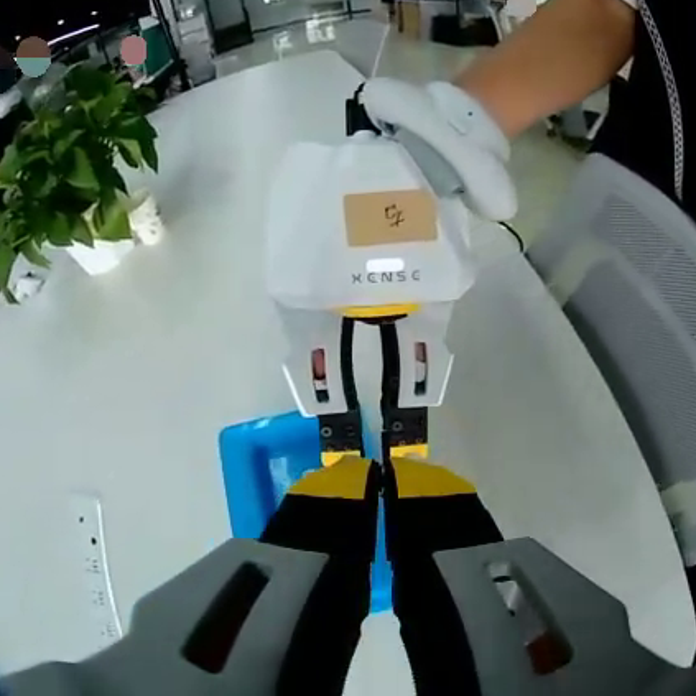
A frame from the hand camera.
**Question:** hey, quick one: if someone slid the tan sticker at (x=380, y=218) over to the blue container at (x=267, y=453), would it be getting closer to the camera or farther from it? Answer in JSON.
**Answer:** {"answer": "farther"}

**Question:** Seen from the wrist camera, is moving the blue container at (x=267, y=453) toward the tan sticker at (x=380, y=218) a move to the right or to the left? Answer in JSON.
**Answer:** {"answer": "right"}

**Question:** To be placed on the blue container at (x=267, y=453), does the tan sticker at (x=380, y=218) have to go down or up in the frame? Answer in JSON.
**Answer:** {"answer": "down"}

